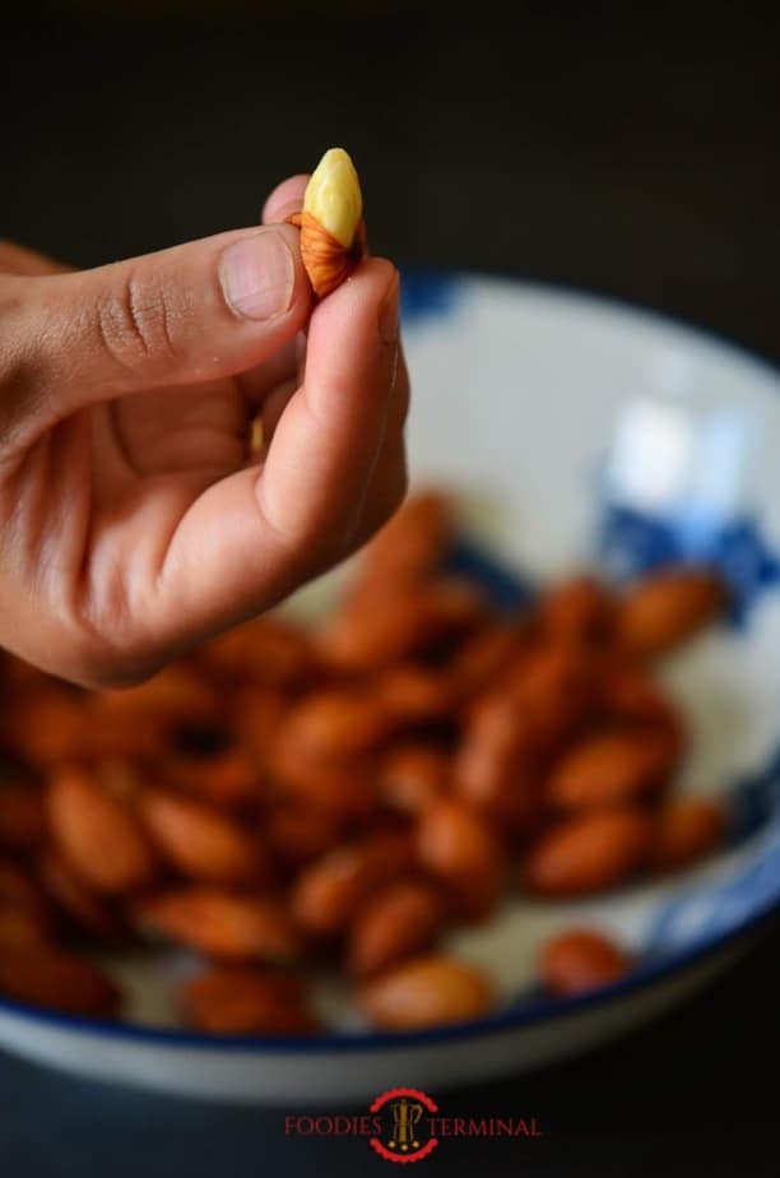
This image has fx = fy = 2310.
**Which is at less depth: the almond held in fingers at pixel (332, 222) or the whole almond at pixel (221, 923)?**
almond held in fingers

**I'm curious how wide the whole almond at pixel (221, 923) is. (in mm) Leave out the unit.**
11

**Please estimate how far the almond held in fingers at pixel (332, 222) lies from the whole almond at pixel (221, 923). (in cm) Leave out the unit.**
15

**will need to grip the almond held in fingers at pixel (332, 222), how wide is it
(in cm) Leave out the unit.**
1

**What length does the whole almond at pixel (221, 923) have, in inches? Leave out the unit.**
1

